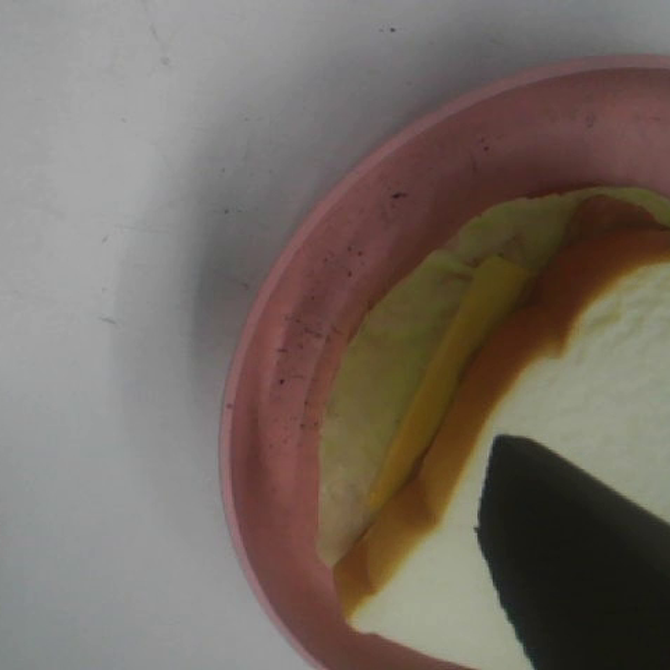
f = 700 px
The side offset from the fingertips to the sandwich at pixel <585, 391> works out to 8.8 cm right.
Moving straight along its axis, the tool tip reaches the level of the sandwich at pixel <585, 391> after 5.3 cm.
